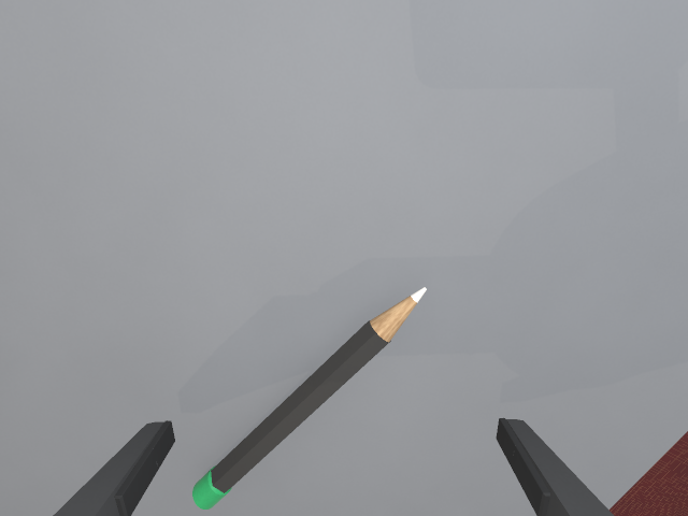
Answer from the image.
* **point column 369, row 472 depth (from camera):** 0.13 meters.
* **camera range to point column 419, row 168:** 0.10 meters.
* **distance camera to the pencil seen at column 303, row 402:** 0.11 meters.
* **camera-to-point column 409, row 19 distance:** 0.09 meters.
* **camera-to-point column 216, row 231 distance:** 0.10 meters.
* **3D dist point column 409, row 19 to the pencil seen at column 303, row 402:** 0.12 meters.
* **distance from camera to point column 590, row 380:** 0.12 meters.
* **spatial distance point column 369, row 472 to point column 132, row 103:** 0.15 meters.
